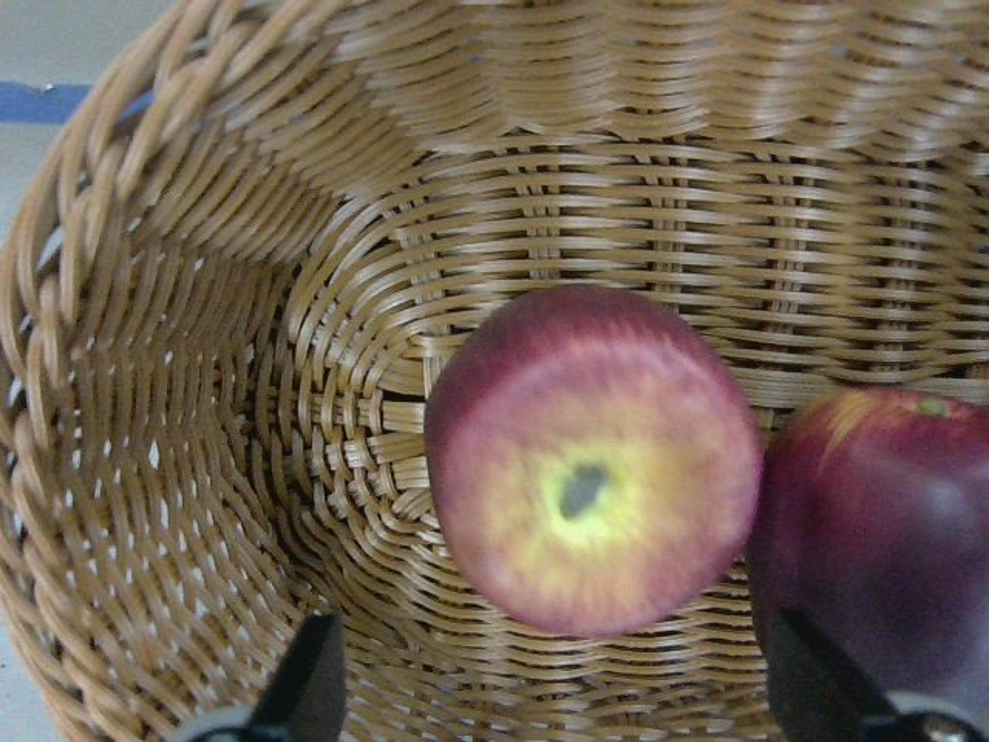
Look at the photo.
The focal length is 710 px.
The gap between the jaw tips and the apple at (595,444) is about 5 centimetres.
